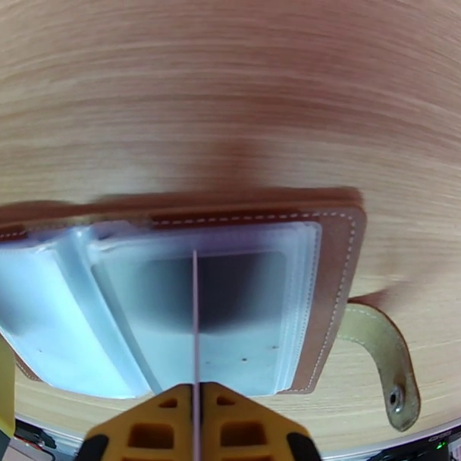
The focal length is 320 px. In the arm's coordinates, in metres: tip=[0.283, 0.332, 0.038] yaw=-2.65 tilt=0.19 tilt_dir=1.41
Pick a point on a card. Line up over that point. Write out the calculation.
Card: pixel (194, 318)
Going straight down, the gripper lands at: (205, 348)
Error right in the image ~ -0.004 m
Error up in the image ~ 0.018 m
Image right, in the arm's axes = (cos(yaw), sin(yaw)) = (cos(-2.65), sin(-2.65)) = (-0.882, -0.472)
Image up, in the arm's axes = (-sin(yaw), cos(yaw)) = (0.472, -0.882)
Move = error right * image right + error up * image up = -0.004 * (-0.882, -0.472) + 0.018 * (0.472, -0.882) = (0.012, -0.014) m
Goal = tip + move = (0.283, 0.332) + (0.012, -0.014) = (0.295, 0.318) m
Distance to move = sqrt(0.012**2 + (-0.014)**2) = 0.018 m
Lined up before moving (within 0.02 m)? 0.018 < 0.02, so yes
